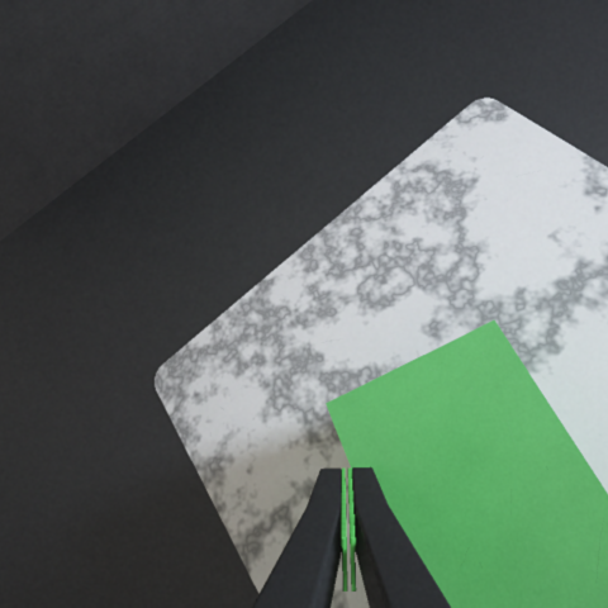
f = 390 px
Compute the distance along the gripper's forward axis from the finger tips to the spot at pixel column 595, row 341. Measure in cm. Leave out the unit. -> 8.9
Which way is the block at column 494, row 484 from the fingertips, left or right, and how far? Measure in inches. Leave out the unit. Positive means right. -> 1.6
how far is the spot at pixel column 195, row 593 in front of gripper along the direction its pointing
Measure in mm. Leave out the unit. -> 100
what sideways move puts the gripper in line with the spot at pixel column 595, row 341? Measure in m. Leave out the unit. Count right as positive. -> 0.128
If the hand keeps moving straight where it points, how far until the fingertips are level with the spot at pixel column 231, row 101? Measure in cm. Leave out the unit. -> 22.5
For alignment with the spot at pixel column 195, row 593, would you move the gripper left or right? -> left
